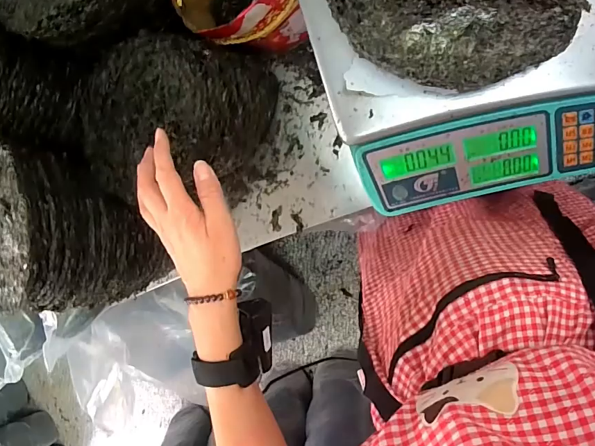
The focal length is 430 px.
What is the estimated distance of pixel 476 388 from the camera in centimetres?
21.1

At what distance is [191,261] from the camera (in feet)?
1.139

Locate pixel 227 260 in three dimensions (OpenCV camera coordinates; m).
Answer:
(-0.058, 0.029, 0.345)

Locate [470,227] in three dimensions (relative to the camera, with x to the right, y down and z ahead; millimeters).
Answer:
(194, 1, 457)

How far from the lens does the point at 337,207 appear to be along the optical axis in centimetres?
63.5

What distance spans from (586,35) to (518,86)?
85 millimetres

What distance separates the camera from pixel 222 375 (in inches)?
13.26

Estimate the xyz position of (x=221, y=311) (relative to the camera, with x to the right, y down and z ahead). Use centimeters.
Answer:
(-6.3, 6.9, 33.7)

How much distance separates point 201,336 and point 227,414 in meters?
0.070

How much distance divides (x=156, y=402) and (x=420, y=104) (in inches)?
73.32

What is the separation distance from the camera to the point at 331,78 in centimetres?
37.1

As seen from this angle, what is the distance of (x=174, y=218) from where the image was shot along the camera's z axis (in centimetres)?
34.8

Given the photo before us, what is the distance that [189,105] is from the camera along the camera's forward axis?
43.6cm

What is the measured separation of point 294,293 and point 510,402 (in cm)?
109.5

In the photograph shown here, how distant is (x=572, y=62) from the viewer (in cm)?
29.8

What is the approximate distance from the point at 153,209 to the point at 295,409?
1.158m

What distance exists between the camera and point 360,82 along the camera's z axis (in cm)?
36.1

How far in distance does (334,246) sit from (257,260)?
13.77 inches
